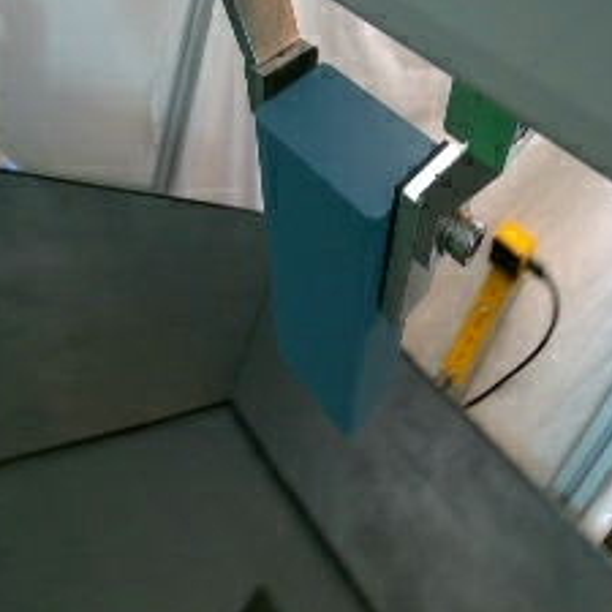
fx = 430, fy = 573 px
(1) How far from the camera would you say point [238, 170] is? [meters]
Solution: Around 0.915 meters
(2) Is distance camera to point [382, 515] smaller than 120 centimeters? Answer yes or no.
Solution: Yes
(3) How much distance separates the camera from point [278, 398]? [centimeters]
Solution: Around 57.6 centimeters
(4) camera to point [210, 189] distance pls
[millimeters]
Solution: Around 963 millimeters
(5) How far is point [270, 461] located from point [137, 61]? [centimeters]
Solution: Around 76.6 centimeters
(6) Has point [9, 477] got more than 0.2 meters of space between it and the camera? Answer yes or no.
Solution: Yes
